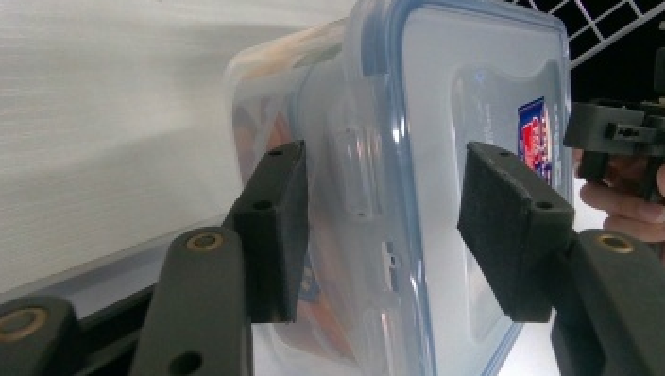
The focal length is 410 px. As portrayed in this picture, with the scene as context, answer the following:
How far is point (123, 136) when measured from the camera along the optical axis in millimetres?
147

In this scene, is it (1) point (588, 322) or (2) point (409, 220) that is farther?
(2) point (409, 220)

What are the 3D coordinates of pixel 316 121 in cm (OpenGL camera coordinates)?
(-0.4, 1.8, -11.0)

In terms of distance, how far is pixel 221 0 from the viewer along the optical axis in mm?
214

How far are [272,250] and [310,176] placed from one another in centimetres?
4.0

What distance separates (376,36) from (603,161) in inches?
9.96

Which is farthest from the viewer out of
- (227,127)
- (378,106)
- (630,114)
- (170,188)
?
(630,114)

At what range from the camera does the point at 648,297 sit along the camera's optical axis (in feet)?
0.180

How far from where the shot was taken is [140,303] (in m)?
0.075

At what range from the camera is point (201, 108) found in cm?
17.5

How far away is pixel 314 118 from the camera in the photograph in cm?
11.1

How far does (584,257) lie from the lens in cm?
6.6

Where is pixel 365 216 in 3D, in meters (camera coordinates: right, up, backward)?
(0.009, -0.007, -0.104)

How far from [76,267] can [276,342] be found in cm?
6.7

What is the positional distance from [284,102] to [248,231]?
0.175 ft

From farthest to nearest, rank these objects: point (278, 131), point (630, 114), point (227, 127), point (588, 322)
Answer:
point (630, 114) → point (227, 127) → point (278, 131) → point (588, 322)

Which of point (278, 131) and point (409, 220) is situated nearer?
point (409, 220)

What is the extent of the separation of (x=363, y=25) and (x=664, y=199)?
0.865 ft

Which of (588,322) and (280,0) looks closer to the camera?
(588,322)

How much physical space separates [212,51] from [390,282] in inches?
5.73

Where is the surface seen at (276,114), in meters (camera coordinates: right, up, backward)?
(-0.017, 0.022, -0.126)

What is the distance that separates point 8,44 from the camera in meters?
0.138

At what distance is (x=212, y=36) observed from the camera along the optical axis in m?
0.200
